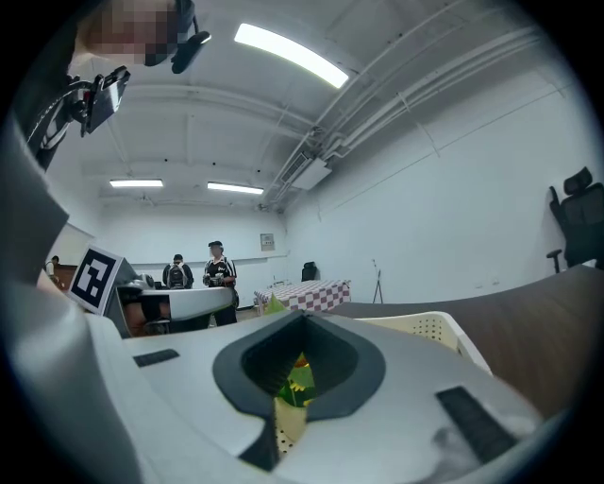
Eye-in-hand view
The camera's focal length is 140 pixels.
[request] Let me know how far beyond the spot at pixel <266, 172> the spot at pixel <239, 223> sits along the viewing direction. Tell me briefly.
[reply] Looks like 0.77 m.
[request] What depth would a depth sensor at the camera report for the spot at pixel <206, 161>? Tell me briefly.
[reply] About 2.46 m.
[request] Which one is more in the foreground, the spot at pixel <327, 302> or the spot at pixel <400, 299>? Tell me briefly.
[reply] the spot at pixel <327, 302>
